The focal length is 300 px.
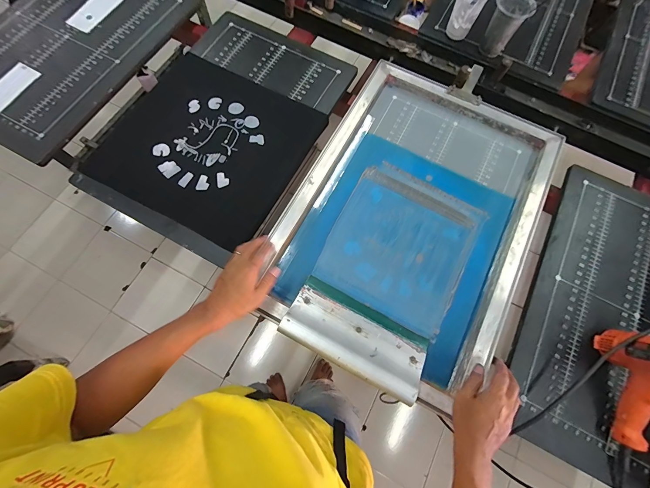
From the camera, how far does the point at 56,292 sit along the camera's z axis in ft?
4.75

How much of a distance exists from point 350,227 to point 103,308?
143.6 cm

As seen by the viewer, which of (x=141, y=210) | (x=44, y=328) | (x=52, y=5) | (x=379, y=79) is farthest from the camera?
(x=44, y=328)

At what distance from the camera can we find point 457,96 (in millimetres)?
731

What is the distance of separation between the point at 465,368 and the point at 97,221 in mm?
1873

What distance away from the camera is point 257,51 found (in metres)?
0.78

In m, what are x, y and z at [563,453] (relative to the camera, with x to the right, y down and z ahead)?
(0.421, 0.371, 0.534)

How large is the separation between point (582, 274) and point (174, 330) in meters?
0.78

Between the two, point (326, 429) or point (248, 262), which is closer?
point (248, 262)

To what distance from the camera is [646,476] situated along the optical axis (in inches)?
20.22

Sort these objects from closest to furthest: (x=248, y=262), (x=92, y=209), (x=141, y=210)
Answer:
(x=248, y=262) → (x=141, y=210) → (x=92, y=209)

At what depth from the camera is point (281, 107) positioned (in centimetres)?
71.2

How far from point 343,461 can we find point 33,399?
41.1cm

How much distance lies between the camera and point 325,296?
1.854 ft

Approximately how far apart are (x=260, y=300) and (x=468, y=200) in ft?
1.61

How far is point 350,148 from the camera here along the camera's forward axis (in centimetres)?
69.0

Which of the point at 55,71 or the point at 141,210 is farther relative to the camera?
the point at 55,71

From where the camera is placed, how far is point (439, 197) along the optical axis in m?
0.66

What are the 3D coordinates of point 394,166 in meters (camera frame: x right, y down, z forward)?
(0.157, -0.176, 0.685)

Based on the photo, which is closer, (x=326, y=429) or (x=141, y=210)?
(x=326, y=429)

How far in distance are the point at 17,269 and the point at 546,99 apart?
7.603 feet

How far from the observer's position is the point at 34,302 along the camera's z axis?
1450mm

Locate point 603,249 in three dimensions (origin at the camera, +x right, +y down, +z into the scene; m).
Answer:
(0.590, 0.012, 0.639)
